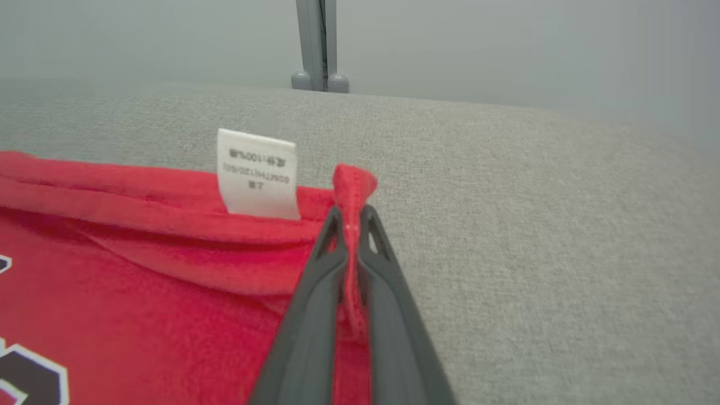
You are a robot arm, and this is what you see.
Question: how far away is the spot at pixel (251, 41) from the camera in this shot
I need it in inches.
Answer: Its depth is about 20.8 inches.

Question: What's the depth to the spot at pixel (461, 204) in inches?
Answer: The camera is 7.5 inches from the spot at pixel (461, 204).

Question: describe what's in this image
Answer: A gripper's dark grey jaws are pinching the edge of a red piece of fabric with a white tag, lying on a light grey textured surface.

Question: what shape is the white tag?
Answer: It's roughly rectangular.

Question: Estimate depth: the spot at pixel (645, 119). I need it in inches.
Answer: The depth is 21.2 inches.

Question: Which is at less depth: the jersey near (145, 275) or the spot at pixel (561, 18)?
Answer: That's the jersey near (145, 275).

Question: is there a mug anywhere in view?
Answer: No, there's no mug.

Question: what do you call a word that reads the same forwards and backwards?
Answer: It's called a palindrome.

